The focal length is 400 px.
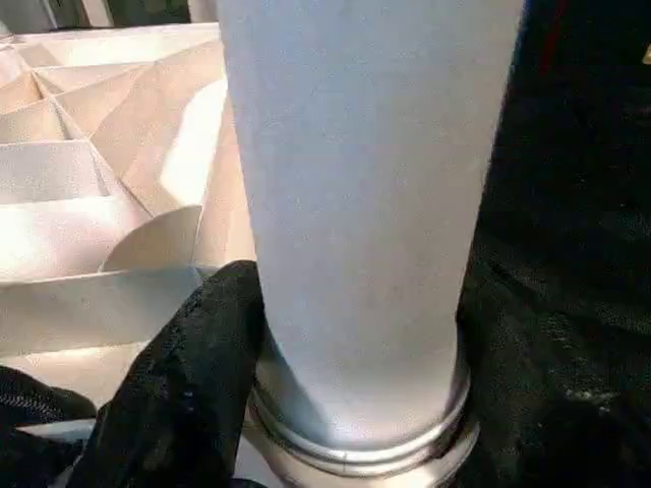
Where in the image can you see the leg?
[356,202]

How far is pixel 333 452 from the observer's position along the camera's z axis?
0.252 ft

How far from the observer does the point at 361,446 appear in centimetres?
7.6
